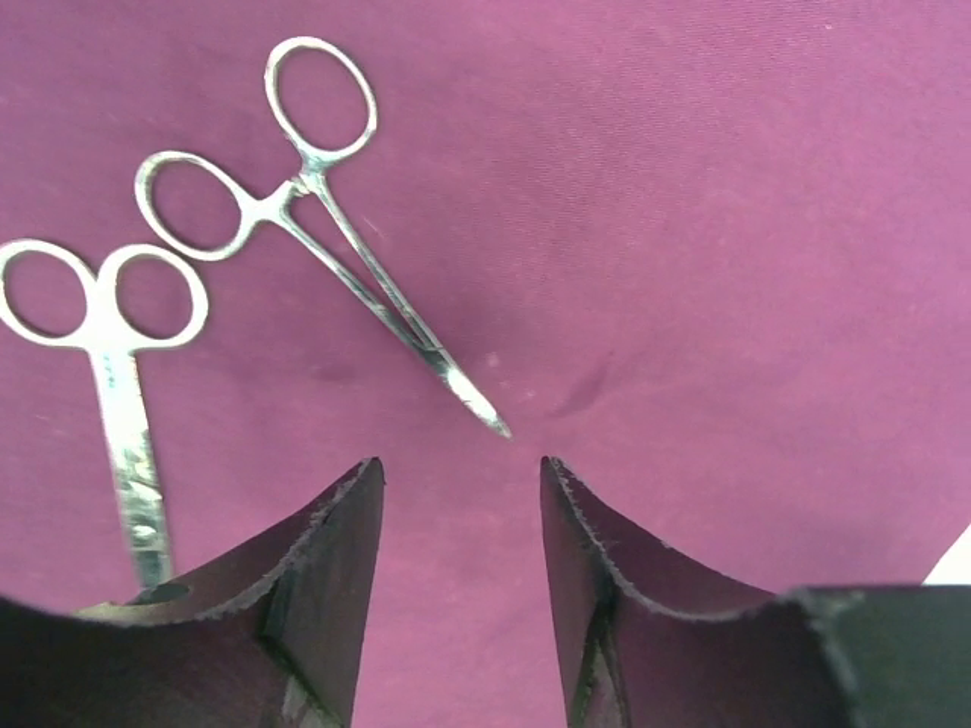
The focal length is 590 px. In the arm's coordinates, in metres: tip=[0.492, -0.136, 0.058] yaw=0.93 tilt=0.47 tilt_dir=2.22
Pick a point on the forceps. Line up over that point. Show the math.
Forceps: at (442, 364)
Spot straight below the gripper: (450, 402)
Error right in the image ≈ -0.002 m
Error up in the image ≈ 0.013 m
Image right, in the arm's axes = (cos(yaw), sin(yaw)) = (cos(0.93), sin(0.93)) = (0.598, 0.802)
Image up, in the arm's axes = (-sin(yaw), cos(yaw)) = (-0.802, 0.598)
Move = error right × image right + error up × image up = -0.002 × (0.598, 0.802) + 0.013 × (-0.802, 0.598) = (-0.012, 0.006) m
Goal = tip + move = (0.492, -0.136) + (-0.012, 0.006) = (0.480, -0.130) m
Length of the move = √((-0.012)² + 0.006²) = 0.013 m
Lined up already (within 0.02 m)? 0.013 < 0.02, so yes
